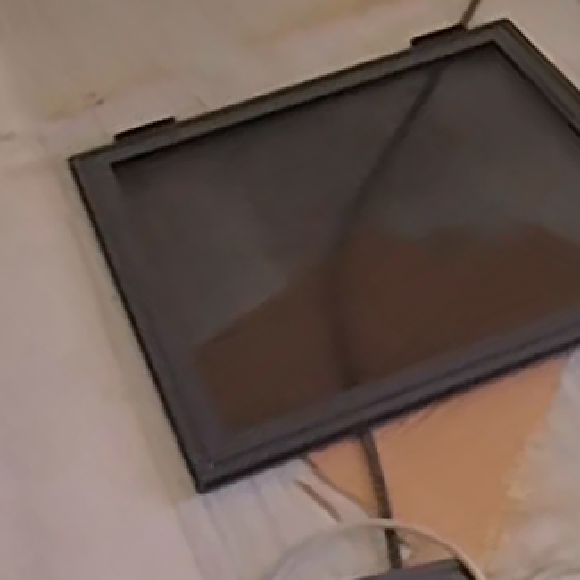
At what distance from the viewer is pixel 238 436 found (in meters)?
1.052

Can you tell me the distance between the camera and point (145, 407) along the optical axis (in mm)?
1108

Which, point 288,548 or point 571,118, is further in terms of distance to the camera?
point 571,118

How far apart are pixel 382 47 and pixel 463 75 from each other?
16.2cm

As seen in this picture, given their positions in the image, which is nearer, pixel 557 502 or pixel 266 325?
pixel 557 502

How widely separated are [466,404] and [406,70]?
551mm

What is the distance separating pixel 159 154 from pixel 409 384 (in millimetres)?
479

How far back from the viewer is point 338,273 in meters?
1.178

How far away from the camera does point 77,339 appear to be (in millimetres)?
1199

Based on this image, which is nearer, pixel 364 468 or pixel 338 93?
pixel 364 468

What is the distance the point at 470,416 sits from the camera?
105.2 cm

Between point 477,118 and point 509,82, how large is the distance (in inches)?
4.21

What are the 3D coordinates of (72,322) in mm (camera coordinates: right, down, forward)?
(-228, 34, 1219)

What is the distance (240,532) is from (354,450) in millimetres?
130

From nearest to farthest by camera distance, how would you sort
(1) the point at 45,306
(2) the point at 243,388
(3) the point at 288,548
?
(3) the point at 288,548, (2) the point at 243,388, (1) the point at 45,306

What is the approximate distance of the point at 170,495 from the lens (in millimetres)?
1027

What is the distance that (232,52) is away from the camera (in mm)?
1541

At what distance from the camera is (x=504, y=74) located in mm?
1429

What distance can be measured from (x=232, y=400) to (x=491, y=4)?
0.786 metres

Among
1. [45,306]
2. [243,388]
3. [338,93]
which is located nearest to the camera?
[243,388]

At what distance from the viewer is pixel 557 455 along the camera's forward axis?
3.338 ft

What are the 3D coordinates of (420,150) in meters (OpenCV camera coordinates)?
(0.151, -0.161, 1.323)

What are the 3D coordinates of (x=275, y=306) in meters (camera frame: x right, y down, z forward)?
(-0.014, 0.016, 1.160)
